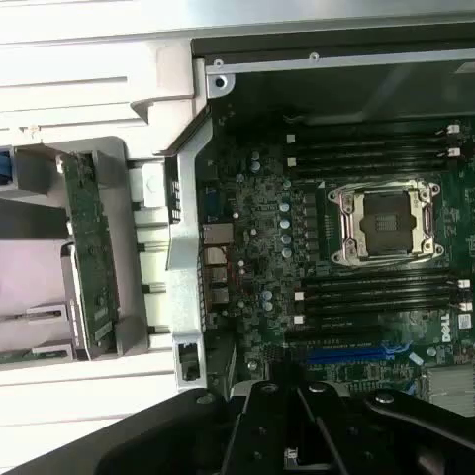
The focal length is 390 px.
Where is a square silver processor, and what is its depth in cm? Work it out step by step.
Pixel: (387, 227)
Edge pixels: (340, 226), (432, 220)
Apparent size = √((432 − 340)² + (226 − 220)²) = 92 px
True size ≈ 8.4 cm
Distance from the camera = focal length × true size / apparent size = 390 × 8.4 / 92 = 35.6 cm
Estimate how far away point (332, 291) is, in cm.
35.2
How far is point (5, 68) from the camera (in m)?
0.37
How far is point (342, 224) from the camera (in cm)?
35.0
